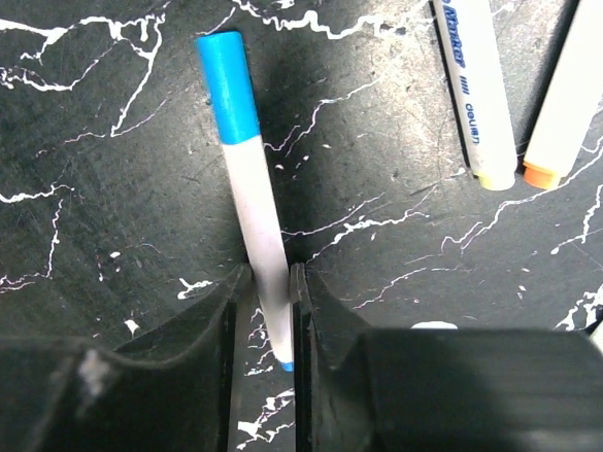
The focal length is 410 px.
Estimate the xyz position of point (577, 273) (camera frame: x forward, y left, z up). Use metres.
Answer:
(0.147, -0.100, -0.017)

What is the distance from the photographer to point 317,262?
0.149m

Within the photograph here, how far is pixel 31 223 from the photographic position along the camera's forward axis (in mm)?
147

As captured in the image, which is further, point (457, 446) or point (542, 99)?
point (542, 99)

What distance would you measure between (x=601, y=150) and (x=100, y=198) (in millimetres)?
166

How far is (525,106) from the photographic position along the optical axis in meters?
0.122

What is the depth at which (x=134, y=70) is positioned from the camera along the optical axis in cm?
12.2

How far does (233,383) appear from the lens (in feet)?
0.273

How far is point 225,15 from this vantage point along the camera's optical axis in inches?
4.50

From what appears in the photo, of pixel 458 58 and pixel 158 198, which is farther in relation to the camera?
pixel 158 198

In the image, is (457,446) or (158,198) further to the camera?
(158,198)

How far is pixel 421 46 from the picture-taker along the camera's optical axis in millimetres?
116

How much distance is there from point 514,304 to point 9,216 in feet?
0.628

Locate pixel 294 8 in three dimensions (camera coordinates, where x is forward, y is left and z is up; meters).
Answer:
(0.113, 0.002, 0.061)

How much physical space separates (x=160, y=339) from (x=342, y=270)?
0.279ft

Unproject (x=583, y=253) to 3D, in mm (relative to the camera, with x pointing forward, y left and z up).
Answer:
(144, -100, -10)

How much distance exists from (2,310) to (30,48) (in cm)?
10.9

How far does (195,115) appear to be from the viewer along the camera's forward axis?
0.417 ft

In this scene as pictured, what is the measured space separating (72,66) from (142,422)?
12.0cm

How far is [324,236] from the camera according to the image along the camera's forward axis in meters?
0.145

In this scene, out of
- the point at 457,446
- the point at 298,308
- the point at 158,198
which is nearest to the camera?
the point at 457,446

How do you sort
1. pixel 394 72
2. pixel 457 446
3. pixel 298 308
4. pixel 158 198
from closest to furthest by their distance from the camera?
pixel 457 446 < pixel 298 308 < pixel 394 72 < pixel 158 198

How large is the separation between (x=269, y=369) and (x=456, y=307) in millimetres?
81
